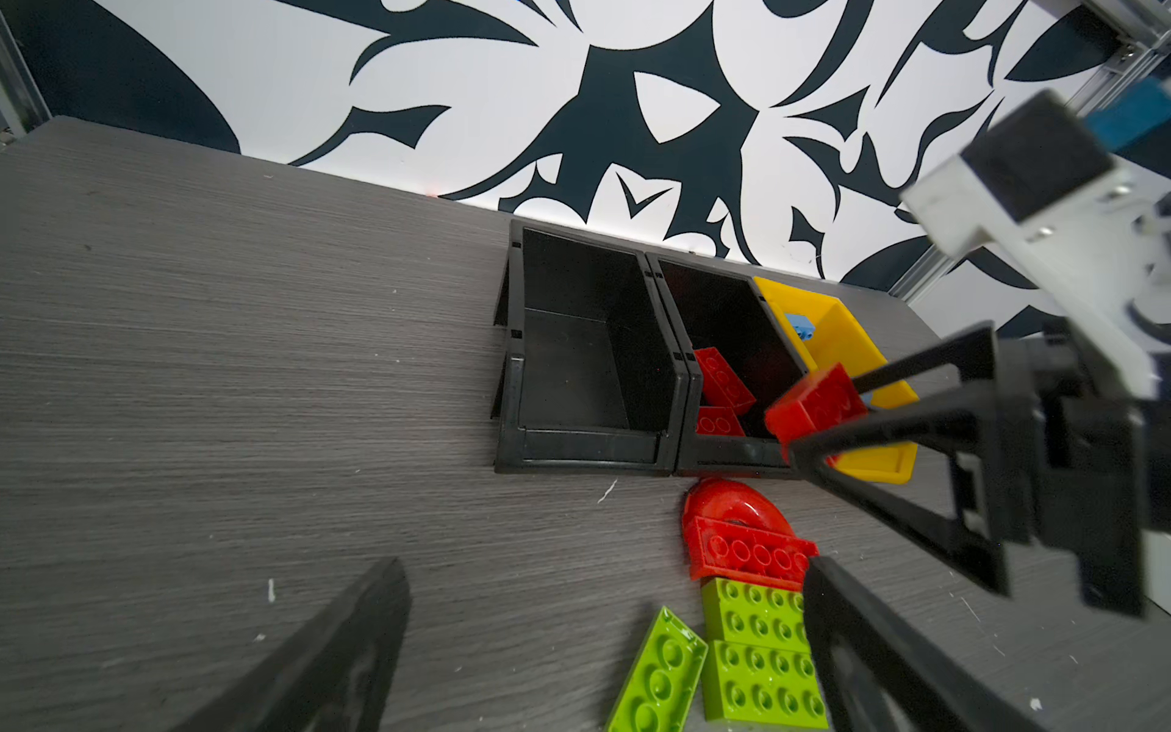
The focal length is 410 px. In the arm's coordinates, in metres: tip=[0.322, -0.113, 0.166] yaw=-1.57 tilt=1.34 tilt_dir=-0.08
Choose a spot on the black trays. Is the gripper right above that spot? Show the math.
Black trays: at (589, 444)
Spot straight below the gripper: (487, 724)
Gap right in the image ≈ 0.034 m
Gap up in the image ≈ 0.124 m
Image right, in the arm's axes = (cos(yaw), sin(yaw)) = (cos(-1.57), sin(-1.57)) = (0.001, -1.000)
Image up, in the arm's axes = (-sin(yaw), cos(yaw)) = (1.000, 0.001)
Move = gap right × image right + gap up × image up = 0.034 × (0.001, -1.000) + 0.124 × (1.000, 0.001) = (0.124, -0.034) m
Goal = tip + move = (0.322, -0.113) + (0.124, -0.034) = (0.446, -0.147) m
Distance to move = √(0.124² + (-0.034)²) = 0.129 m
Lined up (within 0.02 m)? 0.129 ≥ 0.02, so no
